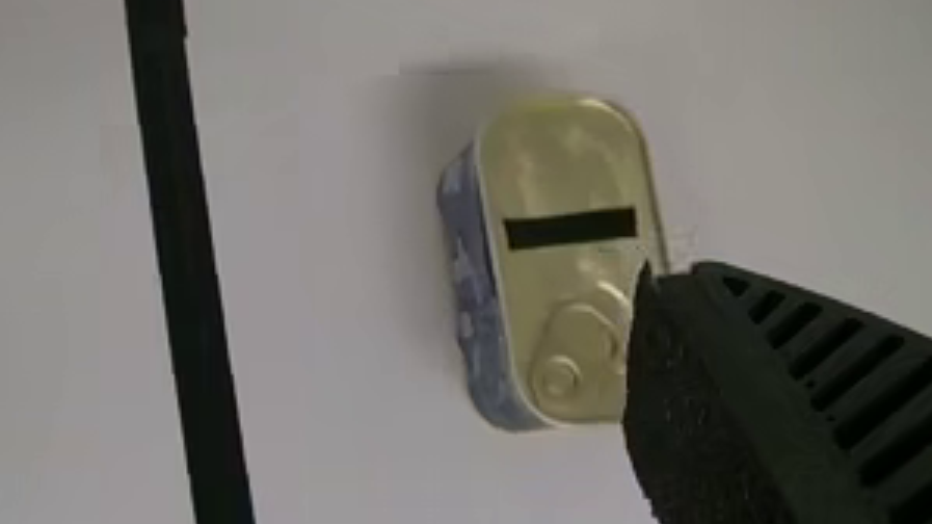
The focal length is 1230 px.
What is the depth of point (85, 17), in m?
0.40
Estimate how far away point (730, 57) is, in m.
0.45
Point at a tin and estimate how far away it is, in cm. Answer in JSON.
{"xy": [565, 260], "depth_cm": 36.8}
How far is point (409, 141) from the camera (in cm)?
41.6
